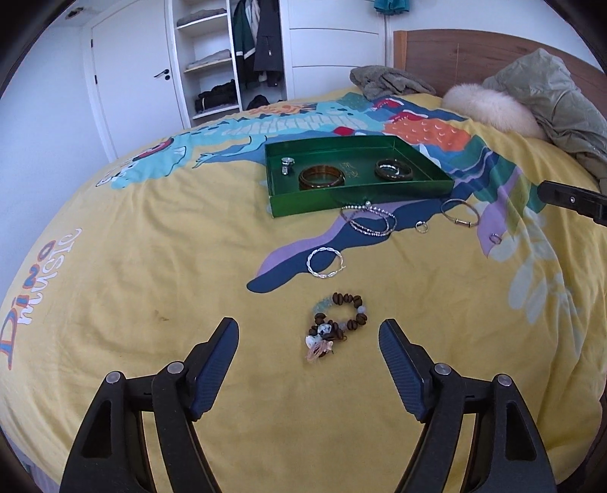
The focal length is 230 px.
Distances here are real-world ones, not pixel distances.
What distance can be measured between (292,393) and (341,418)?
1.72 inches

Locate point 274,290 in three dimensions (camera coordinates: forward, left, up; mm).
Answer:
(235, 35, -32)

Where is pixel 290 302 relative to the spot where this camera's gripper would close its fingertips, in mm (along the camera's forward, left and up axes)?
(94, 18, -8)

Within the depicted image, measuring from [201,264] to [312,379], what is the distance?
185 millimetres

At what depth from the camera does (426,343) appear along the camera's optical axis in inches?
7.22

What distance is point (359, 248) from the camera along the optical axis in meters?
0.263

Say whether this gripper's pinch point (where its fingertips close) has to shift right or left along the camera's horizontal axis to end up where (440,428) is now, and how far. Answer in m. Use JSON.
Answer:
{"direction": "right", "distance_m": 0.037}

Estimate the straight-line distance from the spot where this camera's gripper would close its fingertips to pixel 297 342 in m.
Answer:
0.076

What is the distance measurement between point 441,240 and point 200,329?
30.3 centimetres

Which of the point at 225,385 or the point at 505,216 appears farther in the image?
the point at 505,216

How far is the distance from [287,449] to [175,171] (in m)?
0.567

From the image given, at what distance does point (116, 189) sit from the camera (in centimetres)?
46.5

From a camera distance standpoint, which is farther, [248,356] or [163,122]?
[163,122]

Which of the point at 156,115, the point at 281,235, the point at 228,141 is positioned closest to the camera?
the point at 281,235

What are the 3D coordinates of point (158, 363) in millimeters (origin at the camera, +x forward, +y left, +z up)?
(173, 143, -101)

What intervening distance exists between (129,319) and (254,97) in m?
1.848

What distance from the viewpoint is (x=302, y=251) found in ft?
0.870

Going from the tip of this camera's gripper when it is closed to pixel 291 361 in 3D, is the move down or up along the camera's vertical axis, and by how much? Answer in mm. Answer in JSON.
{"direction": "down", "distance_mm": 53}

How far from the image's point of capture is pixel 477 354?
0.165 meters

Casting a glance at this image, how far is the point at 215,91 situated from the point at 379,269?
176.4 cm

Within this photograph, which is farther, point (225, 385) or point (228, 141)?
point (228, 141)

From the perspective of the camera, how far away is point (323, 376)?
0.569ft

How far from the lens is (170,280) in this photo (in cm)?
24.6

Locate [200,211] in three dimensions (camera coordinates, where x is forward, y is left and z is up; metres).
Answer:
(0.334, 0.171, 0.073)

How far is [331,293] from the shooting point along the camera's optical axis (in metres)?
0.228

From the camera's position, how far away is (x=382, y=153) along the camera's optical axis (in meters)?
0.460

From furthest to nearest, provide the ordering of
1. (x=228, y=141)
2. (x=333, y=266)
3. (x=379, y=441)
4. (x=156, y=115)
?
1. (x=156, y=115)
2. (x=228, y=141)
3. (x=333, y=266)
4. (x=379, y=441)
